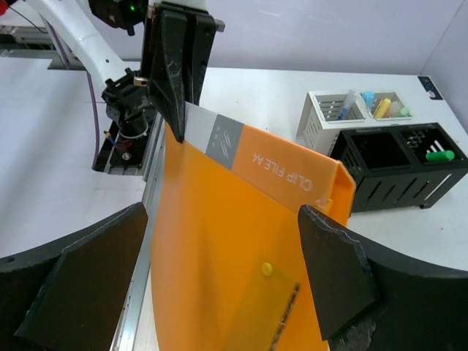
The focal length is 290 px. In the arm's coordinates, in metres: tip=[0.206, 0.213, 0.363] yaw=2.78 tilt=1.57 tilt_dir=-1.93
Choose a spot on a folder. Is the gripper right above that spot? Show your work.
Folder: pixel (241, 293)
Going straight down, the gripper lands at: (219, 268)
Gap right in the image ≈ 0.015 m
Gap up in the image ≈ -0.021 m
Image right, in the arm's axes = (cos(yaw), sin(yaw)) = (cos(2.78), sin(2.78)) = (-0.935, 0.354)
Image up, in the arm's axes = (-sin(yaw), cos(yaw)) = (-0.354, -0.935)
Move = gap right * image right + gap up * image up = 0.015 * (-0.935, 0.354) + (-0.021) * (-0.354, -0.935) = (-0.007, 0.025) m
Goal = tip + move = (0.206, 0.213) + (-0.007, 0.025) = (0.199, 0.238) m
Distance to move = sqrt((-0.007)^2 + 0.025^2) = 0.026 m
Lined up (within 0.02 m)? 0.026 >= 0.02, so no
